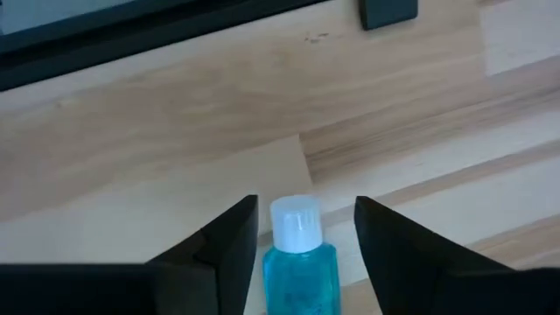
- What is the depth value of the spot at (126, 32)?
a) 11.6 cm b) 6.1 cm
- a)
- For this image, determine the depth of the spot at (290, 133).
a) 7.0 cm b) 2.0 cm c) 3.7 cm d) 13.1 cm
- d)
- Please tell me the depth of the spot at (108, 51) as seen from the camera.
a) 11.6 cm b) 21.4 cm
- a)
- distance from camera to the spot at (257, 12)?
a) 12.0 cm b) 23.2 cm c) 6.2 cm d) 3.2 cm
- a)
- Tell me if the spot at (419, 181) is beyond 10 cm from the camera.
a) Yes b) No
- a)
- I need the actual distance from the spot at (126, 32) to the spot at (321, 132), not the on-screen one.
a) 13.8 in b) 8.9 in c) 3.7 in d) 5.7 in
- c)
